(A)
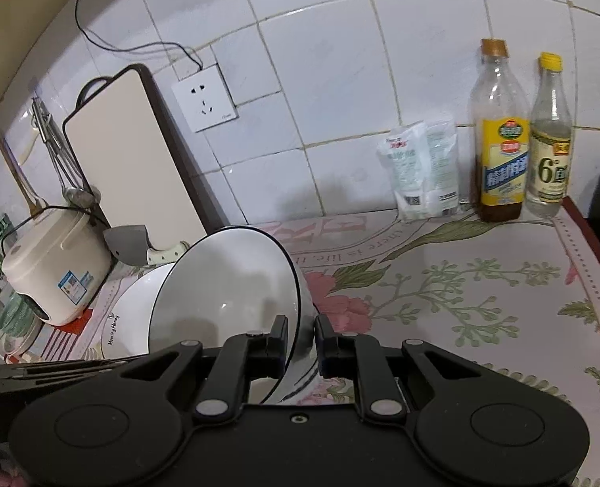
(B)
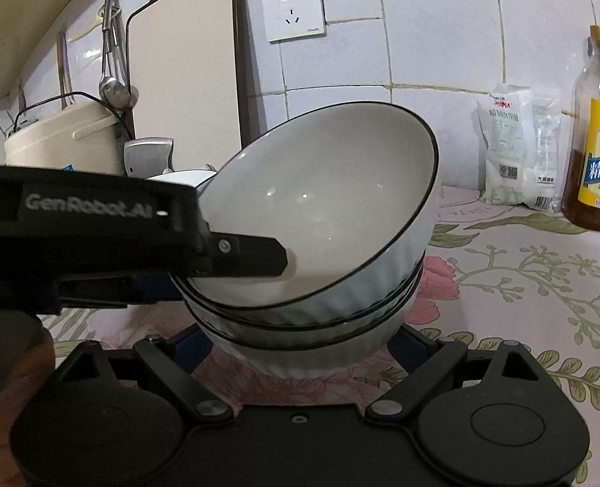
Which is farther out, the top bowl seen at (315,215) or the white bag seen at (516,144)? the white bag
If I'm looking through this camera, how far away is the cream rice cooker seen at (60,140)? 38.2cm
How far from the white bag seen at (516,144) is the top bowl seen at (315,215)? 29.0cm
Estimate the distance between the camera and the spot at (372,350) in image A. 8.7cm
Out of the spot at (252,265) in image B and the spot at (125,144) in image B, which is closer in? the spot at (252,265) in image B
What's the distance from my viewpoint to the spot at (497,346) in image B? 14.7cm
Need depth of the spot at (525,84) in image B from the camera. 25.0cm
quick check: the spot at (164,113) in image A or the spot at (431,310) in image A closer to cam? the spot at (431,310) in image A
